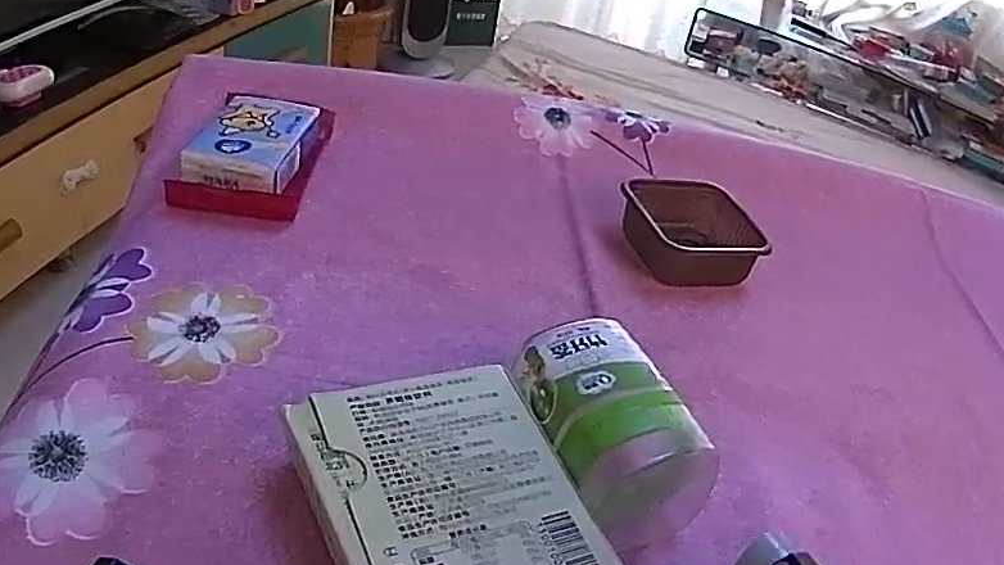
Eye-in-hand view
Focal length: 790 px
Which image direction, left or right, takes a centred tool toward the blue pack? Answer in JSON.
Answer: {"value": "left"}
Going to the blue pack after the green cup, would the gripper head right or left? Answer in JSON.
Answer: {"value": "left"}
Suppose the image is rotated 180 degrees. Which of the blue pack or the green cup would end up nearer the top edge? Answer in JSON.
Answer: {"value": "the green cup"}
